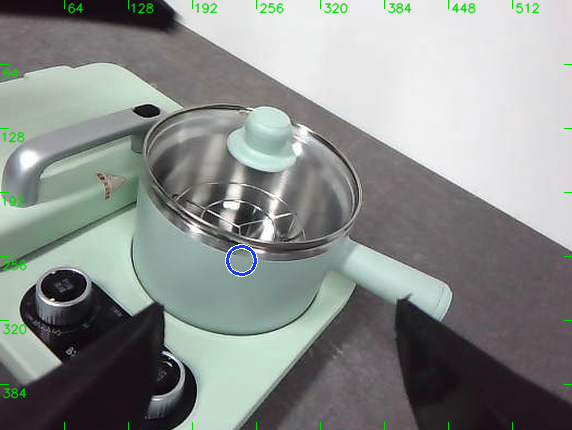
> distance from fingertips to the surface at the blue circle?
around 174 millimeters
